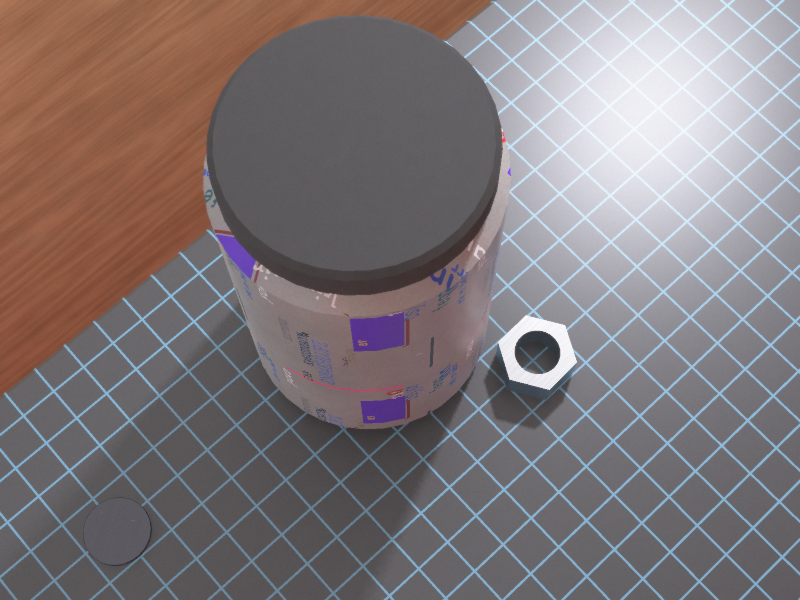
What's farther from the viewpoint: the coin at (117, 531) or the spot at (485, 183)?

The coin at (117, 531) is deeper.

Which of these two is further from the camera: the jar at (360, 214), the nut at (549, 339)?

That would be the nut.

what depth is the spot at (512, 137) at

51.9 centimetres.

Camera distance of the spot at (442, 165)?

Close to 35.0 centimetres.

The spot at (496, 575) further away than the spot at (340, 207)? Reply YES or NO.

YES

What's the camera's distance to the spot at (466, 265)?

Approximately 36.0 centimetres.

